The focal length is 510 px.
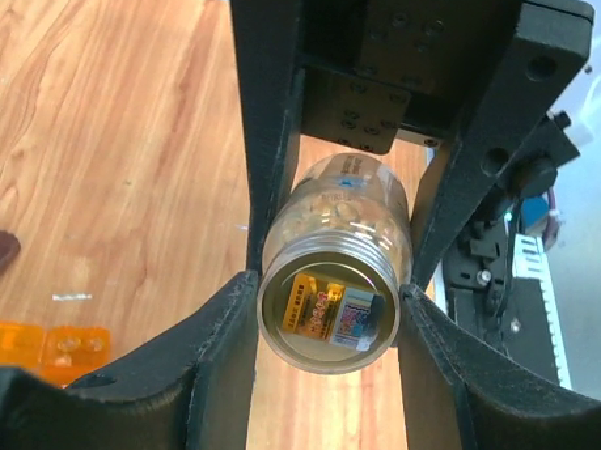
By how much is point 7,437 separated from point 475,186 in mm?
152

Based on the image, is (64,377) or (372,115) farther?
(64,377)

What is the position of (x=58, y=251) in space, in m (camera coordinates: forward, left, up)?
(0.399, 0.184, -0.020)

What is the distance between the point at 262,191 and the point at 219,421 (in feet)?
0.40

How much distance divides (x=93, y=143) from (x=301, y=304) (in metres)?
0.37

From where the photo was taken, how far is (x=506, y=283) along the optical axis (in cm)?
46.5

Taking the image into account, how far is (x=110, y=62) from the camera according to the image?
0.50m

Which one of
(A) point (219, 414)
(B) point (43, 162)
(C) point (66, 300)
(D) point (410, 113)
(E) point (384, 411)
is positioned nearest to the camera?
(A) point (219, 414)

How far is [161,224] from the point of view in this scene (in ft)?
1.41

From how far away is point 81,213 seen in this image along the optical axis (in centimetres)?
41.9

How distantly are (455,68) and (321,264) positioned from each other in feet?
0.26

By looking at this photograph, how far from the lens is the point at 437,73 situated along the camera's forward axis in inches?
6.44

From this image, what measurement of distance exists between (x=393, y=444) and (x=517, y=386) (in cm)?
2.3

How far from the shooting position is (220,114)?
50.3 cm

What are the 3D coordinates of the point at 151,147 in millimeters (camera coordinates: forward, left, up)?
(466, 133, 70)

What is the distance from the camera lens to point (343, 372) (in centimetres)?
14.5

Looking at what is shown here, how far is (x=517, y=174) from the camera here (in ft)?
1.32

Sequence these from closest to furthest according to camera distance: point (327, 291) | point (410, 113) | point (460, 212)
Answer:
point (327, 291)
point (460, 212)
point (410, 113)

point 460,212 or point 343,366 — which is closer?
point 343,366

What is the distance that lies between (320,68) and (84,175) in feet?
1.04

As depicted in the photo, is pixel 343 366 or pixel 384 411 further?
pixel 343 366

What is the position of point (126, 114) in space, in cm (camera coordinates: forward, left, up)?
(47.7, 15.9, 10.1)

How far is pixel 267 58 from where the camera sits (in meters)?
0.15
